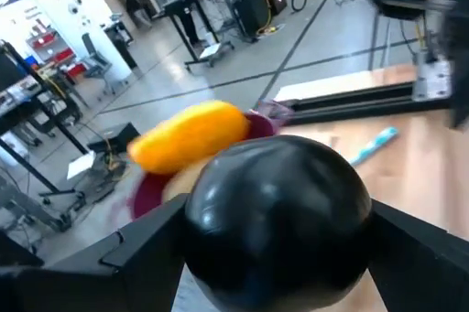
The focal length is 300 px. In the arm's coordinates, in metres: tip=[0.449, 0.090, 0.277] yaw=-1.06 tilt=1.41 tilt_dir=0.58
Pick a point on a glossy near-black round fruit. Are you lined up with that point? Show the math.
Glossy near-black round fruit: at (276, 228)
Going straight down, the gripper lands at: (273, 207)
Error right in the image ≈ 0.004 m
Error up in the image ≈ -0.031 m
Image right, in the arm's axes = (cos(yaw), sin(yaw)) = (cos(-1.06), sin(-1.06)) = (0.489, -0.872)
Image up, in the arm's axes = (-sin(yaw), cos(yaw)) = (0.872, 0.489)
Move = error right × image right + error up × image up = 0.004 × (0.489, -0.872) + (-0.031) × (0.872, 0.489) = (-0.025, -0.019) m
Goal = tip + move = (0.449, 0.090) + (-0.025, -0.019) = (0.424, 0.071) m
Length of the move = √((-0.025)² + (-0.019)²) = 0.031 m
Lined up (within 0.02 m)? 0.031 ≥ 0.02, so no
